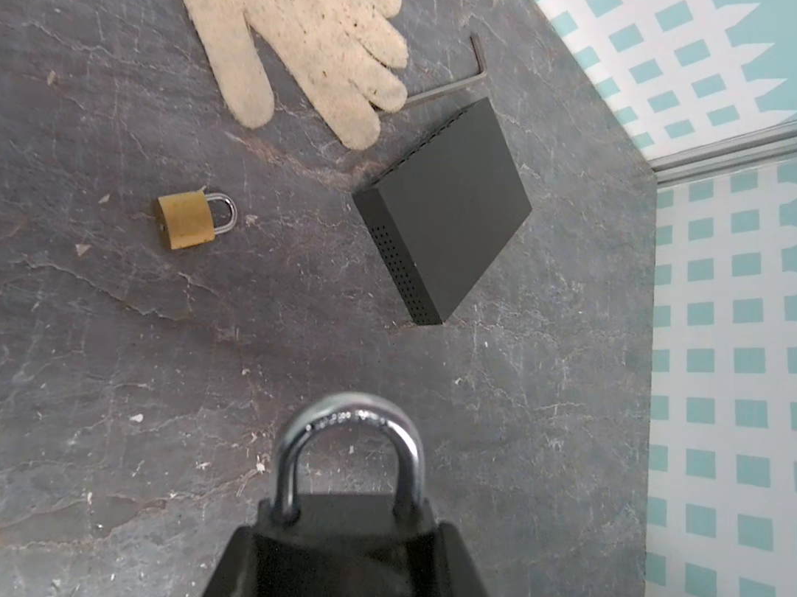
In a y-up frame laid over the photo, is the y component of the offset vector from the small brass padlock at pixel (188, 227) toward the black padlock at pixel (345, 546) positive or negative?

negative

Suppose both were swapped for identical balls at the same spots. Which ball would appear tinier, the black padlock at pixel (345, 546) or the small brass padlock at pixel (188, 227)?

the small brass padlock

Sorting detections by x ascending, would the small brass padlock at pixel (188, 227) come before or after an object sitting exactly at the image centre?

before

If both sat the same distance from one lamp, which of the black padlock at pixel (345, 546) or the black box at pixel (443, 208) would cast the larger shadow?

the black box

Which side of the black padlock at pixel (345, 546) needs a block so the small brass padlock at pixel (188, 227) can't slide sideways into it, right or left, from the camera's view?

left

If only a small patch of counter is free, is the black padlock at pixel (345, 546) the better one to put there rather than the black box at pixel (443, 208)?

yes

